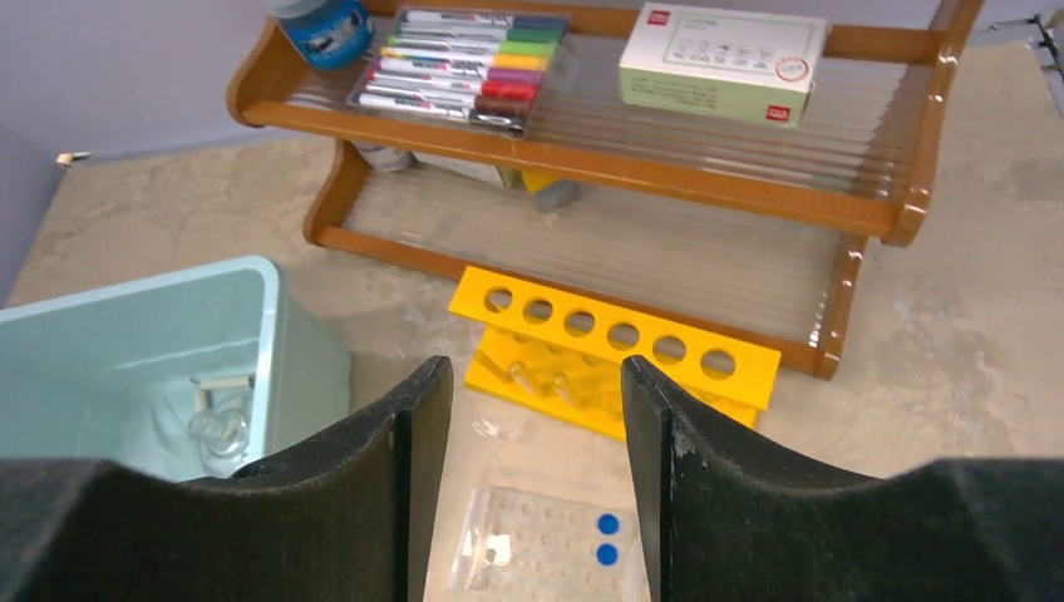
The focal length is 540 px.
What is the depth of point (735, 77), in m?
0.308
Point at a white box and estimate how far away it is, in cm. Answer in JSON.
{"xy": [722, 63], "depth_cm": 31.3}
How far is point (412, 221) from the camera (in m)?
0.545
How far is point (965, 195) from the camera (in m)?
0.444
